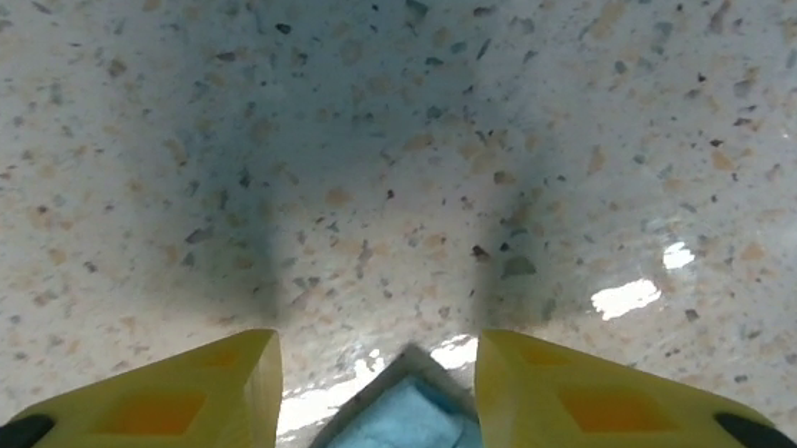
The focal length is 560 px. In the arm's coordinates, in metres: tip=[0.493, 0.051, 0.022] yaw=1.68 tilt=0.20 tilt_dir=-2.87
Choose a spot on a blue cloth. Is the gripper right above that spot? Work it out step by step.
Blue cloth: at (411, 440)
Spot straight below the gripper: (379, 333)
Offset right in the picture ≈ 0.006 m
Offset up in the picture ≈ -0.023 m
Picture right, in the arm's axes = (cos(yaw), sin(yaw)) = (cos(1.68), sin(1.68)) = (-0.109, 0.994)
Picture up, in the arm's axes = (-sin(yaw), cos(yaw)) = (-0.994, -0.109)
Move = offset right × picture right + offset up × picture up = 0.006 × (-0.109, 0.994) + (-0.023) × (-0.994, -0.109) = (0.022, 0.008) m
New position = tip + move = (0.493, 0.051) + (0.022, 0.008) = (0.515, 0.059) m
Length of the move = √(0.022² + 0.008²) = 0.023 m
Lined up (within 0.02 m)? 0.023 ≥ 0.02, so no
